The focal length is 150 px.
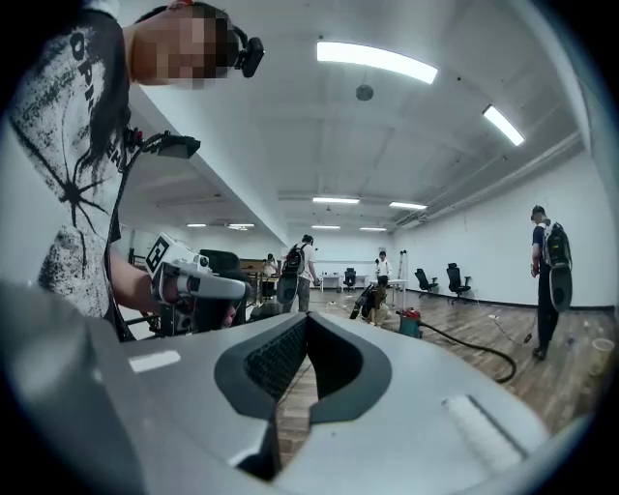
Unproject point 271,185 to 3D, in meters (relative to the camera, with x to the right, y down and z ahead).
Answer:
(-1.133, -1.746, 4.092)

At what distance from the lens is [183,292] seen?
6.56 inches

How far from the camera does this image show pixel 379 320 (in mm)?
2206

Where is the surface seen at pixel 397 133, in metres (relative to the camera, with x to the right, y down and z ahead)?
(1.808, -2.271, 2.335)

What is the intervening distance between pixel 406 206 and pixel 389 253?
10.033 ft

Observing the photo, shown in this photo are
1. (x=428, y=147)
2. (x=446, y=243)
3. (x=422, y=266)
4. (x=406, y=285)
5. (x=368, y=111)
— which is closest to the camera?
(x=368, y=111)

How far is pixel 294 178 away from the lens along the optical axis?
13.228ft

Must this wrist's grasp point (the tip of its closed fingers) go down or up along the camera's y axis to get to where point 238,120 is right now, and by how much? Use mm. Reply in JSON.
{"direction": "up", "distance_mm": 2219}

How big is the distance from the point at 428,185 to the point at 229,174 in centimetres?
525.0

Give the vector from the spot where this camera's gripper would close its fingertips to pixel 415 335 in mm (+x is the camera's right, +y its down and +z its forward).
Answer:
(1560, 1297, 1582)

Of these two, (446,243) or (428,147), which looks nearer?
(428,147)

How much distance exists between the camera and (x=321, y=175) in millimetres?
3888

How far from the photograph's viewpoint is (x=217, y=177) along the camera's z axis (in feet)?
5.431

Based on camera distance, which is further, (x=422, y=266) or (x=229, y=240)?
(x=229, y=240)

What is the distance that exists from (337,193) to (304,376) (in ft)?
15.653

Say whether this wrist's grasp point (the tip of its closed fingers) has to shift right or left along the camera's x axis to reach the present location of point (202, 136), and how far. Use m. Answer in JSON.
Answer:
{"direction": "left", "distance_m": 1.210}

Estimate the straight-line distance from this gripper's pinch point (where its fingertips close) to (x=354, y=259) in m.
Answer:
6.549

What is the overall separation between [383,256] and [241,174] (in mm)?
4087

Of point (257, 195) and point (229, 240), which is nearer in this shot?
point (257, 195)

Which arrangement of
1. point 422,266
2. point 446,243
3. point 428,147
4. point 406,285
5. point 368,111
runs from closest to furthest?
point 368,111 → point 428,147 → point 446,243 → point 422,266 → point 406,285

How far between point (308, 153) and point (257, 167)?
120.7 centimetres

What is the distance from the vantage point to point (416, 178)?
3529 mm

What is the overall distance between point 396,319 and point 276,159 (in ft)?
14.821

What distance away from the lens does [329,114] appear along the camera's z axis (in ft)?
7.052

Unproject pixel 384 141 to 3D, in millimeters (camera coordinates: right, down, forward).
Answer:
(1605, -2215, 2596)

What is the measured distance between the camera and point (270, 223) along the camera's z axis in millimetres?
4139

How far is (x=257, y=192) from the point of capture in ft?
10.237
